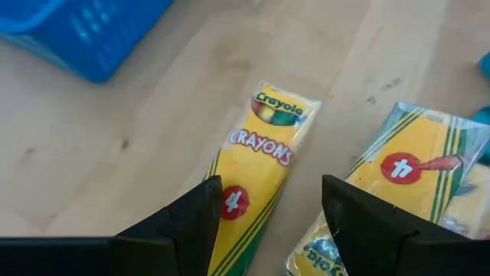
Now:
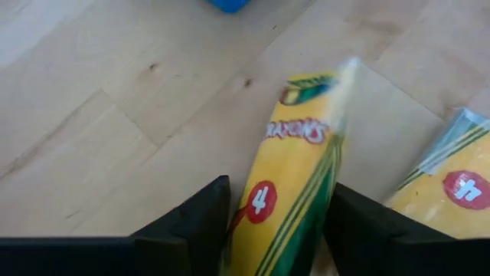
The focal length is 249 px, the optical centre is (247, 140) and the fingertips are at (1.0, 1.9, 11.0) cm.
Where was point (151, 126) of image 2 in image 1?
[35, 211]
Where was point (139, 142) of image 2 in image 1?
[26, 229]
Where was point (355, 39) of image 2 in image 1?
[220, 80]
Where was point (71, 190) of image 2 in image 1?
out of view
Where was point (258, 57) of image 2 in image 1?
[132, 119]
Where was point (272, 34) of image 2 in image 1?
[142, 94]
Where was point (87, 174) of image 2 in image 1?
out of view
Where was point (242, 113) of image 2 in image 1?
[124, 173]
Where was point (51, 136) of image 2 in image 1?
out of view
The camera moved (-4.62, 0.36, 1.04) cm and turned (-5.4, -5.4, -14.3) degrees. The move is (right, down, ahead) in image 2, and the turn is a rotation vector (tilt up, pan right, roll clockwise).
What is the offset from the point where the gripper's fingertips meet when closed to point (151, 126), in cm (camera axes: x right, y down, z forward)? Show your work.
Same point in image 1: (35, 211)
Lens distortion: small
With the camera's turn undone = (35, 211) rotated by (5.4, 5.4, 14.3) degrees = (68, 136)
Parallax in x = 68 - 151 = -83 px
Pixels from centre = 68 - 247 = -179 px
Depth = (focal length × move right - pixels from centre × move ahead) / parallax = (249 × (-4.62) - (-179) × 1.04) / (-83) = (-1150.38 - (-186.16)) / (-83) = -964.22 / (-83) = 11.6 cm
Right of the camera = (x - centre x) × depth / focal length = (151 - 247) × 11.6 / 249 = -4.5 cm
Down from the camera = (y - centre y) × depth / focal length = (126 - 140) × 11.6 / 249 = -0.7 cm
Offset = (right, down, depth) - fingertips = (-4.5, -0.7, 11.6) - (1.0, 1.9, 11.0) = (-5.5, -2.6, 0.6) cm
Would the fingertips close on that exact spot? no
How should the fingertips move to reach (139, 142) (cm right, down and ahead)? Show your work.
Same point in image 1: (26, 229)
Lens distortion: small
With the camera's turn undone = (26, 229) rotated by (5.4, 5.4, 14.3) degrees = (57, 149)
Parallax in x = 57 - 139 = -82 px
Pixels from centre = 57 - 247 = -190 px
Depth = (focal length × move right - pixels from centre × move ahead) / parallax = (249 × (-4.62) - (-190) × 1.04) / (-82) = (-1150.38 - (-197.6)) / (-82) = -952.78 / (-82) = 11.6 cm
Right of the camera = (x - centre x) × depth / focal length = (139 - 247) × 11.6 / 249 = -5.0 cm
Down from the camera = (y - centre y) × depth / focal length = (142 - 140) × 11.6 / 249 = 0.1 cm
Offset = (right, down, depth) - fingertips = (-5.0, 0.1, 11.6) - (1.0, 1.9, 11.0) = (-6.0, -1.8, 0.6) cm
Would the fingertips close on that exact spot? no
